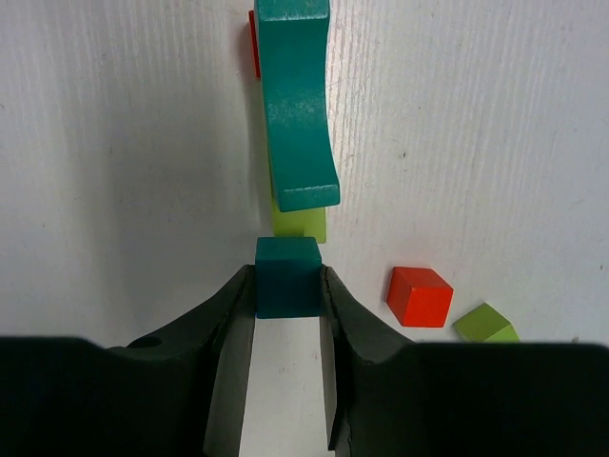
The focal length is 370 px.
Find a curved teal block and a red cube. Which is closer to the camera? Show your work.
Curved teal block: at (292, 28), depth ≈ 12.6 cm
Red cube: at (420, 297), depth ≈ 19.5 cm
Compare the depths: 12.6 < 19.5
Closer to the camera: curved teal block
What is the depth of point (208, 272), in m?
0.200
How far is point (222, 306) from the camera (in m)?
0.100
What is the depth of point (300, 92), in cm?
14.1
